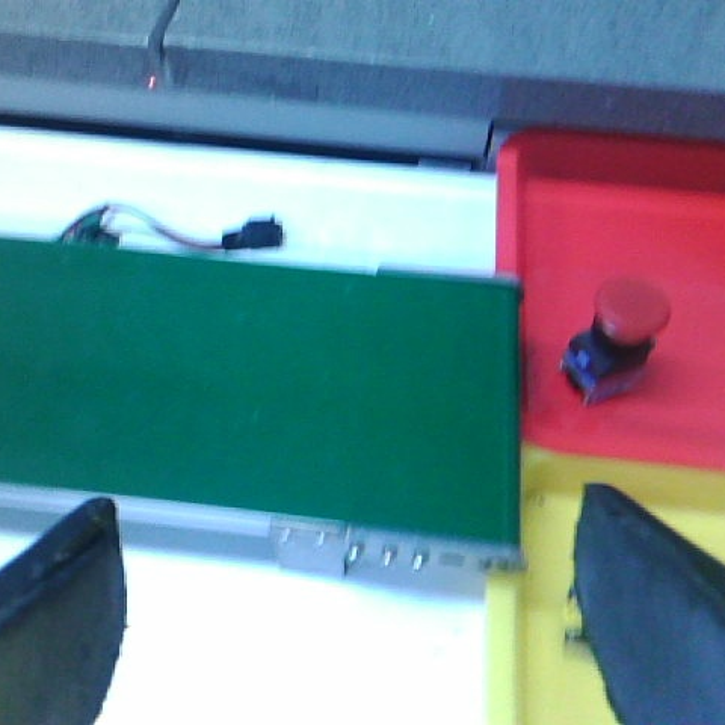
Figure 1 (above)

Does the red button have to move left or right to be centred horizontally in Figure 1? Left.
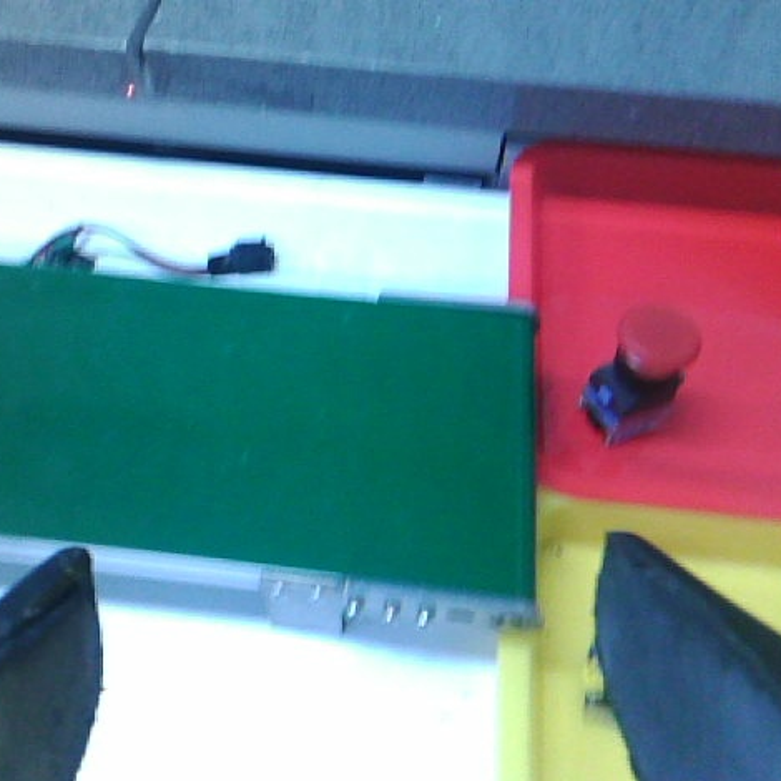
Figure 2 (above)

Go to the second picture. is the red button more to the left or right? Right.
